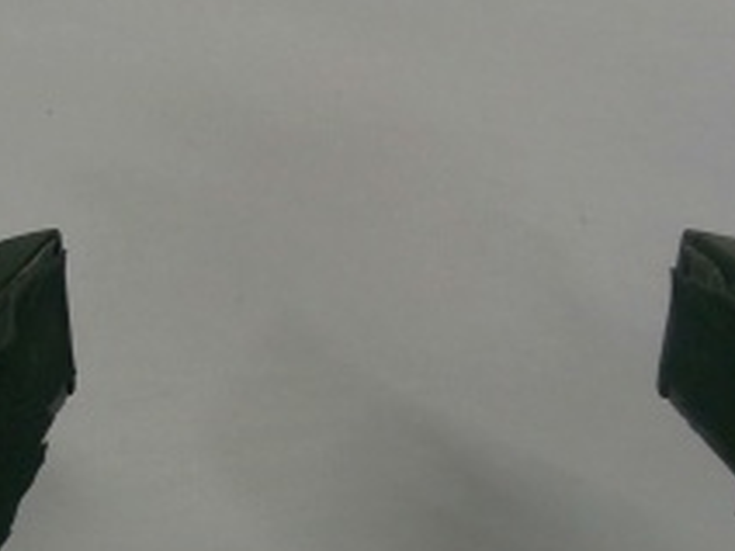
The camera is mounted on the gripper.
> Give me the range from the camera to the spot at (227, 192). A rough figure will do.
15 cm.
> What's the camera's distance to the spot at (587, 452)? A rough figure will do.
14 cm.
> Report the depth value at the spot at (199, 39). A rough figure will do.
17 cm.
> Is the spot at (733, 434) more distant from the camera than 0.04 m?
Yep.
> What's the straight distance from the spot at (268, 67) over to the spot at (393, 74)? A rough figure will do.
3 cm.
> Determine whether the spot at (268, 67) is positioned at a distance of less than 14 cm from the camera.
Nope.
